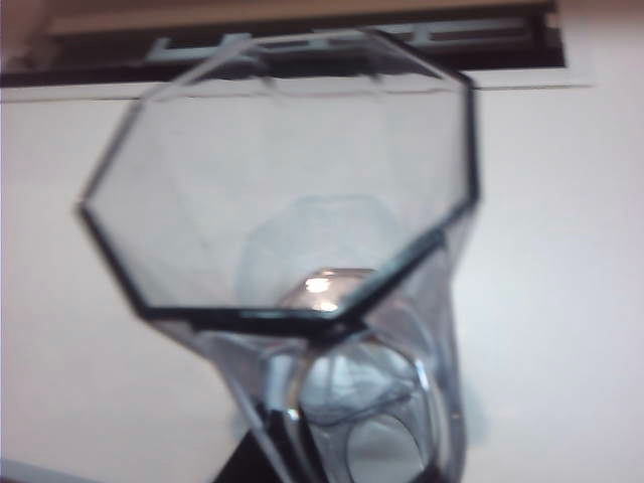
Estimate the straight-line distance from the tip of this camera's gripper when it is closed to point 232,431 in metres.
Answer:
0.076

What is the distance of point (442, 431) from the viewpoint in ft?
0.477

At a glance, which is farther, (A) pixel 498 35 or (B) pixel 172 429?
(A) pixel 498 35

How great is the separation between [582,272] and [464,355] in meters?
0.056

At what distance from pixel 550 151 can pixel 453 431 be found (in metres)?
0.132

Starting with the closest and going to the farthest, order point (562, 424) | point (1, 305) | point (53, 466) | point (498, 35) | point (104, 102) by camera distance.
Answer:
point (562, 424) → point (53, 466) → point (1, 305) → point (498, 35) → point (104, 102)

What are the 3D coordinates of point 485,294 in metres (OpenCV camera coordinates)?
(0.060, 0.021, 0.174)

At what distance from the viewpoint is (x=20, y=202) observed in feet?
0.817

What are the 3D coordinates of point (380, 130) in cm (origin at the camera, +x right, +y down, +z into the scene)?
(2.7, -5.6, 23.4)

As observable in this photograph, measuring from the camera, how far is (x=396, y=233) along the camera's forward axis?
0.195 meters

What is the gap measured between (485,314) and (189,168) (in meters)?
0.163

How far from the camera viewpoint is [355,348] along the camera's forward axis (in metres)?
0.156

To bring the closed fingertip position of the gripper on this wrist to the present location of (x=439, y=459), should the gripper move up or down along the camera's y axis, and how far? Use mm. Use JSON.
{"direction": "down", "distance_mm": 31}

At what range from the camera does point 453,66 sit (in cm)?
25.2

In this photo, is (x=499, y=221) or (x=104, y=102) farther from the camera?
(x=104, y=102)

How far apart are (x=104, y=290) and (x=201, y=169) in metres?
0.076

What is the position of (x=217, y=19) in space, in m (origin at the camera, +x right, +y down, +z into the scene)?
(-0.077, -0.155, 0.324)

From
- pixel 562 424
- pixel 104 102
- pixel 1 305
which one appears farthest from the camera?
pixel 104 102

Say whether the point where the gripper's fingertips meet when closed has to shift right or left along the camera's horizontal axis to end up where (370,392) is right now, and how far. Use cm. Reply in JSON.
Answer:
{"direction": "right", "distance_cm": 2.3}

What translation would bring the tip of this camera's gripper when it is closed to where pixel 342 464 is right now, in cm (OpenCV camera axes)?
(1.4, 3.3, 4.8)

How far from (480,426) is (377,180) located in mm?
113

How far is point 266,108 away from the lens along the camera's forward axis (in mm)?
260

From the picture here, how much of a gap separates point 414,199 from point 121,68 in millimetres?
228

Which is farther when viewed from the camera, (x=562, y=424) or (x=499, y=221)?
(x=499, y=221)

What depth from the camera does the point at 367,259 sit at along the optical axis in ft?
0.623

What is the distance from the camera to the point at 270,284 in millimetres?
192

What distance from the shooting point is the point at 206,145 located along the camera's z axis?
0.250m
